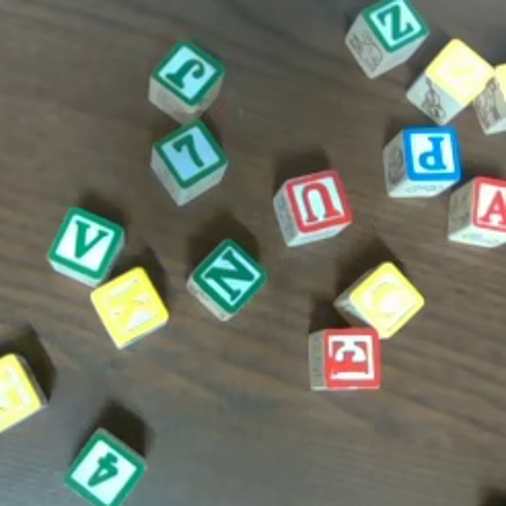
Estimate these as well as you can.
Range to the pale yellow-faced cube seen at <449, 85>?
around 36.7 centimetres
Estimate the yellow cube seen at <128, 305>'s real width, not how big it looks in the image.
around 3.0 centimetres
